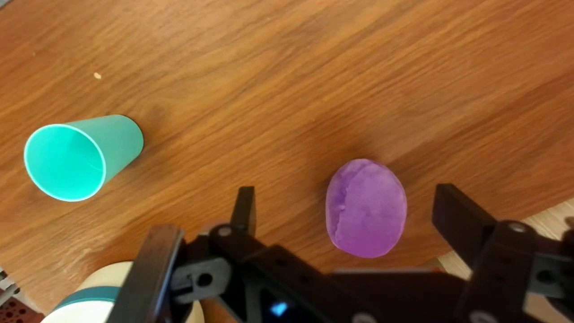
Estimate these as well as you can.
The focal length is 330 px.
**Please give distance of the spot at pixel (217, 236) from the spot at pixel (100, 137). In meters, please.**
Close to 0.136 m.

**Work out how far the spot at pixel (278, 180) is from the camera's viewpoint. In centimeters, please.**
The depth is 26.9 cm.

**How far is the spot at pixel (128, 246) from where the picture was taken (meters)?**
It's 0.293 m away.

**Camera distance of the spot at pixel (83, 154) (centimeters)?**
Roughly 24.4 cm.

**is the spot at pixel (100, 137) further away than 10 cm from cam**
yes

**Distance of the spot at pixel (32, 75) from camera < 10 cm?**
no

